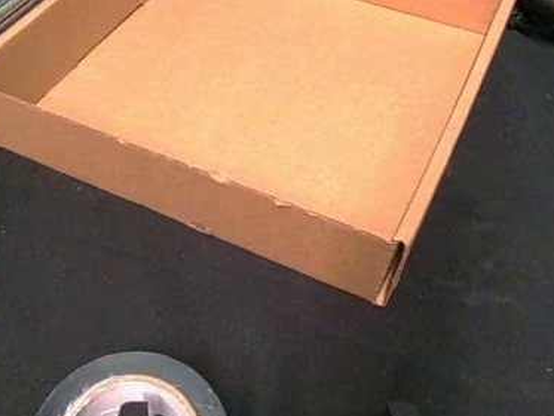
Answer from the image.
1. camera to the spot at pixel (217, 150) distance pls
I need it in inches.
10.7 inches
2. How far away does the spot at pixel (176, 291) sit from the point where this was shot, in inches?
8.8 inches
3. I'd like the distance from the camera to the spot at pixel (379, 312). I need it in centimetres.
22.1 centimetres
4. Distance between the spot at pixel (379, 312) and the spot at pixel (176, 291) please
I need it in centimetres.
7.8 centimetres
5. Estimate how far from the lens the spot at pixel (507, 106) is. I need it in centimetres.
30.1 centimetres
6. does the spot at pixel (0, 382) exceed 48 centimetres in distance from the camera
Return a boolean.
False
